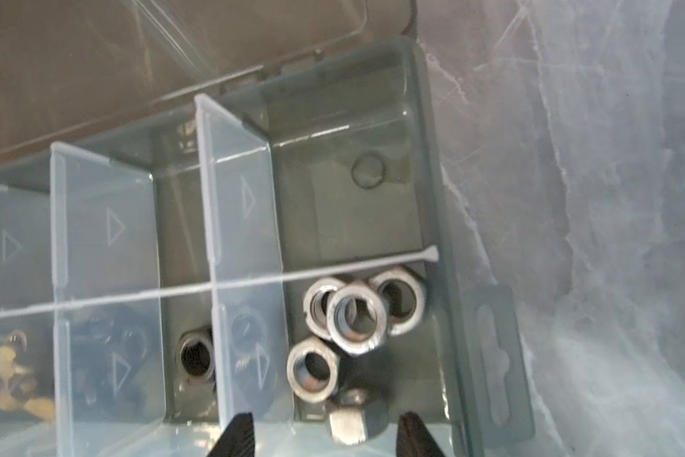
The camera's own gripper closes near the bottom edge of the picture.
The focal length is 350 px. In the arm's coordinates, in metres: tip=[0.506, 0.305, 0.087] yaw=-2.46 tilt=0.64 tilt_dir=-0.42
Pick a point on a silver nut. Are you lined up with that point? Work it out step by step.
Silver nut: at (355, 411)
Where the gripper would land if it went straight down: (368, 367)
Offset right in the picture ≈ -0.001 m
Offset up in the picture ≈ -0.009 m
Picture right, in the arm's axes = (cos(yaw), sin(yaw)) = (cos(-2.46), sin(-2.46)) = (-0.777, -0.630)
Picture up, in the arm's axes = (-sin(yaw), cos(yaw)) = (0.630, -0.777)
Move = offset right * picture right + offset up * picture up = -0.001 * (-0.777, -0.630) + (-0.009) * (0.630, -0.777) = (-0.005, 0.008) m
Goal = tip + move = (0.506, 0.305) + (-0.005, 0.008) = (0.501, 0.313) m
Length of the move = sqrt((-0.005)^2 + 0.008^2) = 0.009 m
Lined up (within 0.02 m)? 0.009 < 0.02, so yes
